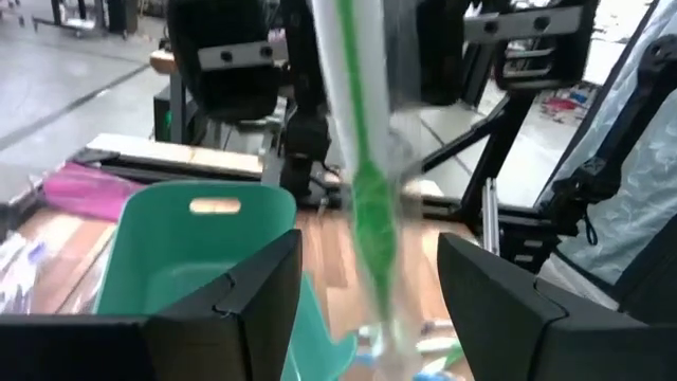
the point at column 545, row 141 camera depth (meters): 4.12
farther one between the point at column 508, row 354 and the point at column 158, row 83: point at column 158, row 83
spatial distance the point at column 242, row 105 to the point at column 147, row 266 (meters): 0.31
